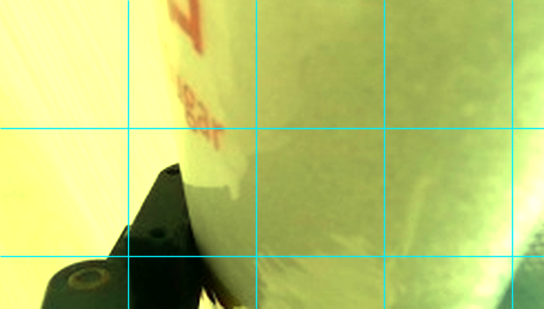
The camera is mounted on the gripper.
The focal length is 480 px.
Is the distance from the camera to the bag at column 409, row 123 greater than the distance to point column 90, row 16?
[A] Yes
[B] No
B
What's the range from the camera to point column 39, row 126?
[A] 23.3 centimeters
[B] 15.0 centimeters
A
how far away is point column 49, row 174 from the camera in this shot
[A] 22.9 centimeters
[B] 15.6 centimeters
A
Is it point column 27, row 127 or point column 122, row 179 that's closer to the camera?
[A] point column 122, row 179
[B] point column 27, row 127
B
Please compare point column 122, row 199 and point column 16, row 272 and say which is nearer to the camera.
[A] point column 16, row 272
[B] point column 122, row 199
A
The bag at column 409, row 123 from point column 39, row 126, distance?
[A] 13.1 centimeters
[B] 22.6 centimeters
B
